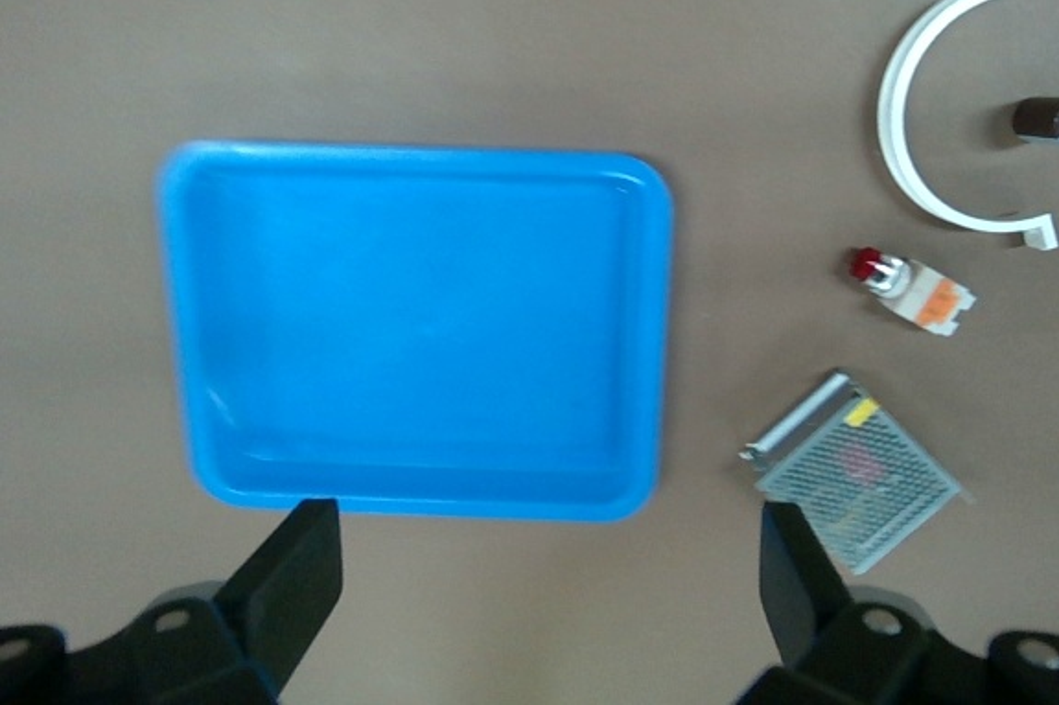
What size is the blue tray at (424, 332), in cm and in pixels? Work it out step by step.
Physical size ≈ 33.4 cm
Edges: (176, 323), (664, 339)
Size in pixels = √((664 - 176)² + (339 - 323)²) = 488 px
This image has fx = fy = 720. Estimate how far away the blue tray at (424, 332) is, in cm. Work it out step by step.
Depth = focal length · physical size / size in pixels = 720 · 33.4 / 488 = 49.3 cm
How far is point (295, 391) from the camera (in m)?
0.52
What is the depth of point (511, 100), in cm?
47.4
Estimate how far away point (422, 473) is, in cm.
53.2
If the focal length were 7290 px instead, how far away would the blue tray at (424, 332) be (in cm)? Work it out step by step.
Depth = focal length · physical size / size in pixels = 7290 · 33.4 / 488 = 498.9 cm
